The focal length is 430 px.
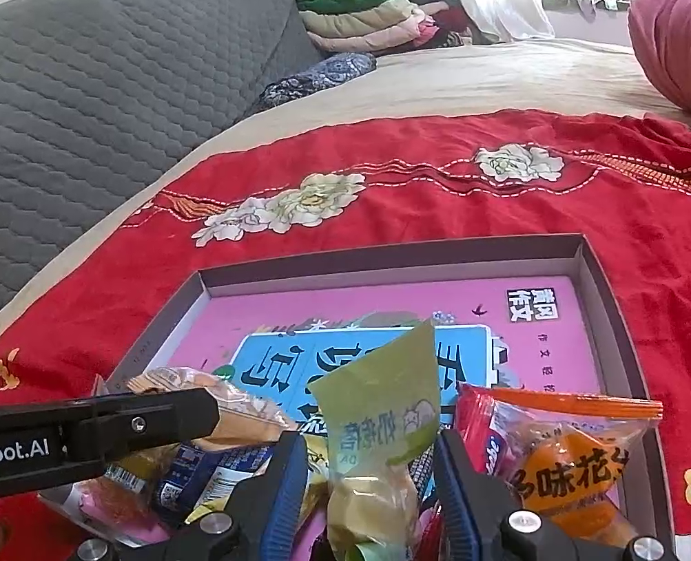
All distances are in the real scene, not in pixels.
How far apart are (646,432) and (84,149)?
931mm

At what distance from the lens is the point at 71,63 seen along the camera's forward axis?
26.45 inches

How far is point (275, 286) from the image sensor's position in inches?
12.98

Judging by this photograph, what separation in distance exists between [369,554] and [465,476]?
0.05m

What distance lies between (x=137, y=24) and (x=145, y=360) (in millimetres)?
984

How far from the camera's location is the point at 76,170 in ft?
2.27

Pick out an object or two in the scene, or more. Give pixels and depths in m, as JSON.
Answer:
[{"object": "pale green snack pouch", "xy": [382, 458], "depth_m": 0.126}, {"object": "grey shallow box lid", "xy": [610, 299], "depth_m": 0.193}]

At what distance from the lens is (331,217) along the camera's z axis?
407 millimetres

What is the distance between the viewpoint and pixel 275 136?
77.4 centimetres

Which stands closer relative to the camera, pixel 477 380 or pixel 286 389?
pixel 477 380

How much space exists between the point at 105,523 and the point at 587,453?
0.24 metres

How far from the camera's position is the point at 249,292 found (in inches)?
13.34

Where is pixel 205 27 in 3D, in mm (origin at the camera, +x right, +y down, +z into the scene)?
(-424, -769, 1056)

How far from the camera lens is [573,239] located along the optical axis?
246mm

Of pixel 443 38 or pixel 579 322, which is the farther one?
pixel 443 38

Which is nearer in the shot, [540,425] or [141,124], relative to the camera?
[540,425]

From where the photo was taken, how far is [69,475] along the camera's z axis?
0.07 meters

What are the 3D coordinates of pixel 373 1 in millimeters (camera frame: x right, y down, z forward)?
(94, -1211, 1534)
